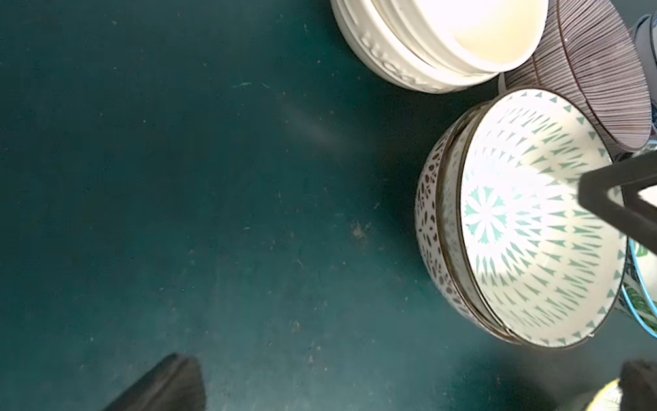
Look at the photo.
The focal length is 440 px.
(1) What's the depth to the surface at <0, 282> in cm?
Solution: about 17.8cm
(2) Find the depth of the matching bowl located at <425, 222>. (in cm)
Solution: about 20.7cm
(3) How far off is the surface at <586, 268> from whoever took this picture in cm?
Solution: about 22.5cm
(4) From the camera's point of view, how much farther is the surface at <572, 356> than the surface at <403, 153> in cm?
Solution: about 4.1cm
